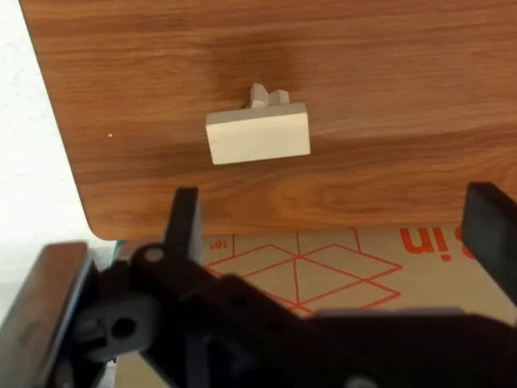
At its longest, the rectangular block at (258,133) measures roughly 0.058 metres.
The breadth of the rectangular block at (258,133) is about 0.030 metres.
